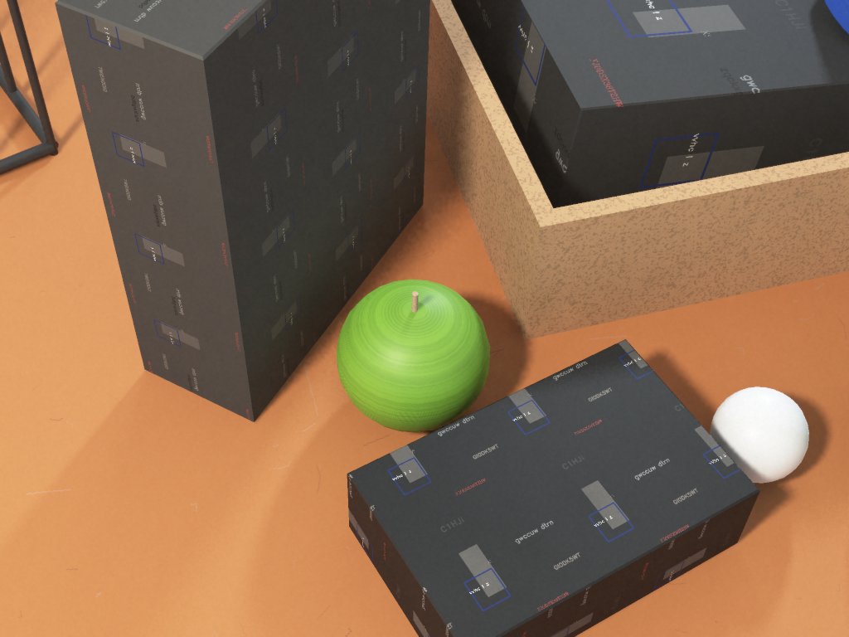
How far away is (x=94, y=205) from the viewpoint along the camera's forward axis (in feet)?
2.034

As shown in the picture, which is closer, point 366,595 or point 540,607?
point 540,607

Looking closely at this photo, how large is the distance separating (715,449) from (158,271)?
23.0cm

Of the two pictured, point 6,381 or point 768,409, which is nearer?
point 768,409

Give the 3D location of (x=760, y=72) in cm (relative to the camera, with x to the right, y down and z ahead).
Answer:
(15.9, -11.7, 58.7)

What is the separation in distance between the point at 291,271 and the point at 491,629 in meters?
0.169

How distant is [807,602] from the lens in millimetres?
490

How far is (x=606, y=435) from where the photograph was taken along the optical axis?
488 mm

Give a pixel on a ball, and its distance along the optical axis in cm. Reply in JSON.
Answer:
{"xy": [761, 433], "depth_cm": 49.7}

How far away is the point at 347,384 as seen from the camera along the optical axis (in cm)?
51.1

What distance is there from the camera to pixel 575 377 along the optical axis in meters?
0.506

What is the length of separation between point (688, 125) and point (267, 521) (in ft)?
0.874

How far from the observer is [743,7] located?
62.1 cm

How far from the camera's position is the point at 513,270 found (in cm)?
56.6

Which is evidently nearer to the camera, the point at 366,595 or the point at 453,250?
the point at 366,595

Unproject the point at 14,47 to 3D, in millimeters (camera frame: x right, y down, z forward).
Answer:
(-231, -153, 697)

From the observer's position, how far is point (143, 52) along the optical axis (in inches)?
15.67

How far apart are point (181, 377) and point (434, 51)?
0.703 feet
